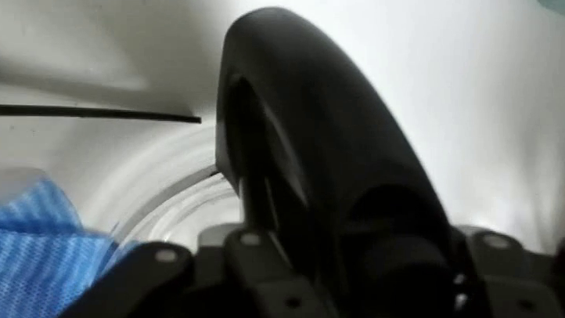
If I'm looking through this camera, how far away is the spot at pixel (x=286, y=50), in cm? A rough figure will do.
Depth: 15 centimeters.

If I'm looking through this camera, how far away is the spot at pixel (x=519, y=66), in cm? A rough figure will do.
Depth: 28 centimeters.

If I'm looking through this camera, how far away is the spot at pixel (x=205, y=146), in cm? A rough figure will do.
Depth: 24 centimeters.

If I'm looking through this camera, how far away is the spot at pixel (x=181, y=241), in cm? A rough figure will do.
Depth: 26 centimeters.

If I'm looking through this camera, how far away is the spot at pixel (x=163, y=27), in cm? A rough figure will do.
Depth: 21 centimeters.

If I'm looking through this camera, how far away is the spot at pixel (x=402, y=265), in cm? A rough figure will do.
Depth: 12 centimeters.

